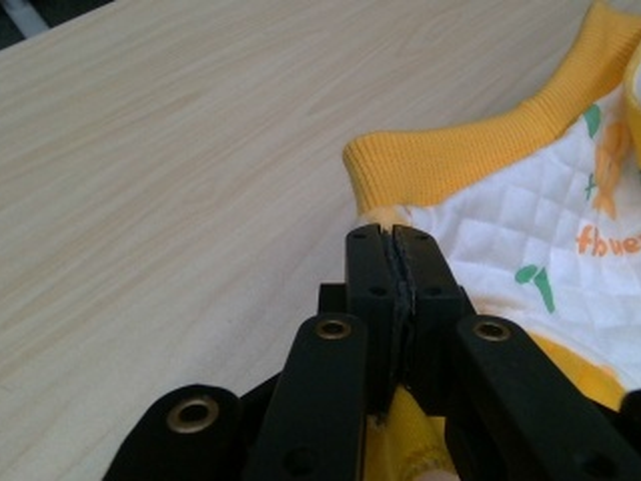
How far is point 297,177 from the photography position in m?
0.227

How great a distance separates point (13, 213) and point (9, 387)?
87 mm

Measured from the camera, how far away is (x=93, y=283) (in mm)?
202

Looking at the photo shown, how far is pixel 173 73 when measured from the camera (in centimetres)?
26.9

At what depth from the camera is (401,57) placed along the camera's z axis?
10.59 inches

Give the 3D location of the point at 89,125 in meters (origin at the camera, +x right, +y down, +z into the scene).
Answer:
(-0.128, -0.064, 0.250)

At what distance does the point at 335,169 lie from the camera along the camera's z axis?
228 mm

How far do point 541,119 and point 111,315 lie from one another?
0.609 ft

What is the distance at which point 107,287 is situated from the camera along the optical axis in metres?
0.201

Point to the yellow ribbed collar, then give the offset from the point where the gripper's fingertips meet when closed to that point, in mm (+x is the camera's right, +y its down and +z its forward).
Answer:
(487,151), offset (31, -33, 10)

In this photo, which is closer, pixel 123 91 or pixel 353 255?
pixel 353 255

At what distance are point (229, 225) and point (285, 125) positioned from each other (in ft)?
0.226

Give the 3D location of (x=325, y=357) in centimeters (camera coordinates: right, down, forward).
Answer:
(0.1, 1.7, 6.4)

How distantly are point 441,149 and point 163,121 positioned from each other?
0.611 ft

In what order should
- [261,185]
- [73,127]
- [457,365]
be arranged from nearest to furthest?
[457,365] → [261,185] → [73,127]

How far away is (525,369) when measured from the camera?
6.0cm

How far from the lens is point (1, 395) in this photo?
0.180m

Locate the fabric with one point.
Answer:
(629, 223)

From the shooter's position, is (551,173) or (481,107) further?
(481,107)
